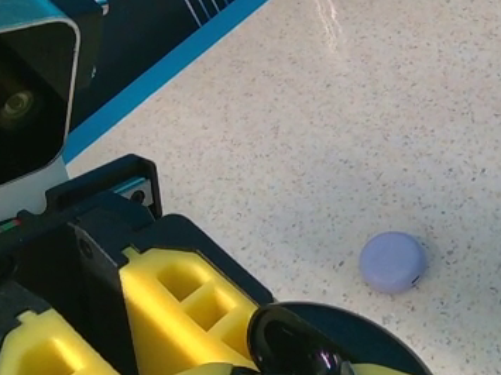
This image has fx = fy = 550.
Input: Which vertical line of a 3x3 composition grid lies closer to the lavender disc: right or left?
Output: right
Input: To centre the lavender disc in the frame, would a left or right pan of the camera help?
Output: right
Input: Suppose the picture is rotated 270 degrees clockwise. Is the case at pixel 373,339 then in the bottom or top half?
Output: top
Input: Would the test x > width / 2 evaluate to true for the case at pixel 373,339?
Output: yes
